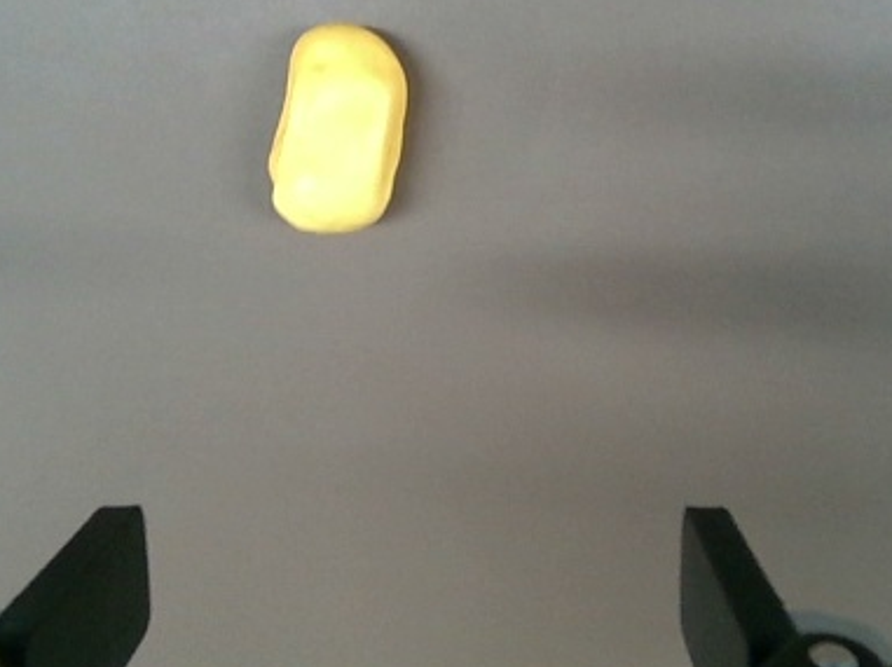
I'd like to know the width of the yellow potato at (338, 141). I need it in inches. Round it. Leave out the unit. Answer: 2
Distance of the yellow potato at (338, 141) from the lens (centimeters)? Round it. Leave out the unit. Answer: 38
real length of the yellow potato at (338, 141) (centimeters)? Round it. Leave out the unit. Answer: 9
